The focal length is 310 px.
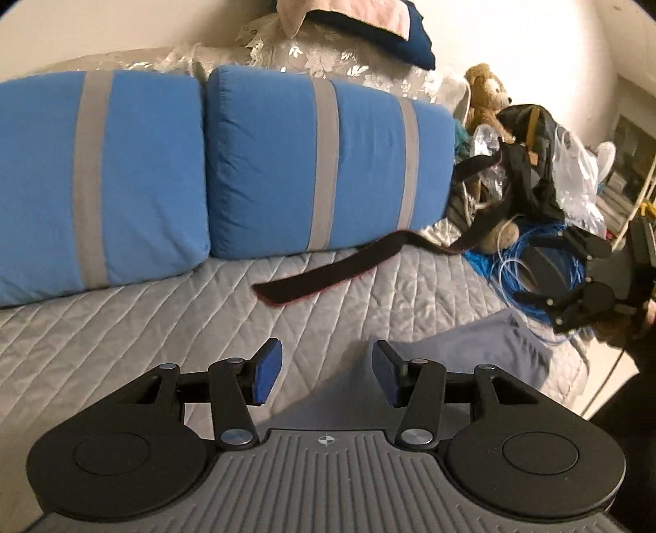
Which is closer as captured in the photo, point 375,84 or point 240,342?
point 240,342

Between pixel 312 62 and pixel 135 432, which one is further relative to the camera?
pixel 312 62

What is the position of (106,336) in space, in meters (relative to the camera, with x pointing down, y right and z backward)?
(0.082, -0.298, -0.334)

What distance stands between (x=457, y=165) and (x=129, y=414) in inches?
32.28

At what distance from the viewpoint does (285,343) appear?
0.424 meters

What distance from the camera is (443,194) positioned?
28.20 inches

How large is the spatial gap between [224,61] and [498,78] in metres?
1.040

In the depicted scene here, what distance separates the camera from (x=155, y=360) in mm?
336

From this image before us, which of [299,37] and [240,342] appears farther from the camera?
[299,37]

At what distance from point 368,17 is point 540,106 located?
0.901 meters

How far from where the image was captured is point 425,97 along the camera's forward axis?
696 millimetres

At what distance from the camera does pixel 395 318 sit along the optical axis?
521mm

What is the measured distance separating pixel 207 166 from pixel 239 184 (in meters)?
0.059

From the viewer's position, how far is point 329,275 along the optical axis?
0.544 m

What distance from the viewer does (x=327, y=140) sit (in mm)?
484

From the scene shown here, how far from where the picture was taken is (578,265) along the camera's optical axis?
0.577 metres

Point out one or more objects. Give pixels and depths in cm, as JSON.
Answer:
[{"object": "quilted bed", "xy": [123, 328], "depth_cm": 35.3}, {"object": "grey-blue garment", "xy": [463, 357], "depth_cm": 46.5}]

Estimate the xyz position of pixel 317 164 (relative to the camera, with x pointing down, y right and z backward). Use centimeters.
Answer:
(-18.8, -1.3, -49.0)
